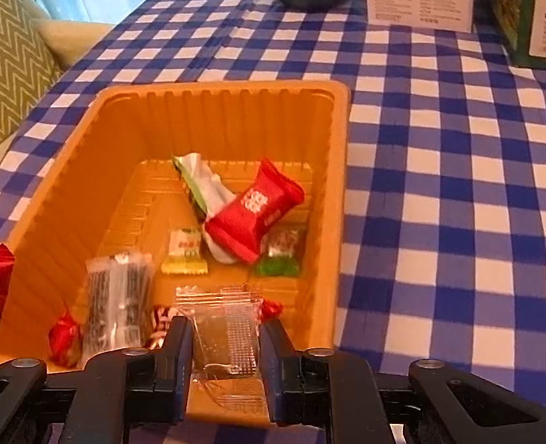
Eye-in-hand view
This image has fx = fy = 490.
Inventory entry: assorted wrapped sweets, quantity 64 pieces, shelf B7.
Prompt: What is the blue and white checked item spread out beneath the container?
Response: A checked tablecloth

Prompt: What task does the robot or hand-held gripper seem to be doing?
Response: It seems to be moving small wrapped snacks or sweets into or out of an orange tray.

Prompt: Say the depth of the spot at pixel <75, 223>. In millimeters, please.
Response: 352 millimetres

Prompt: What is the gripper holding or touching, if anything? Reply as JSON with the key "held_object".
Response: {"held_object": "small clear plastic packet"}

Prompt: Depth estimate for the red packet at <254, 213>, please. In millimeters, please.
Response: 332 millimetres

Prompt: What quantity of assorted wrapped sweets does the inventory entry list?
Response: The entry lists 64 pieces of assorted wrapped sweets.

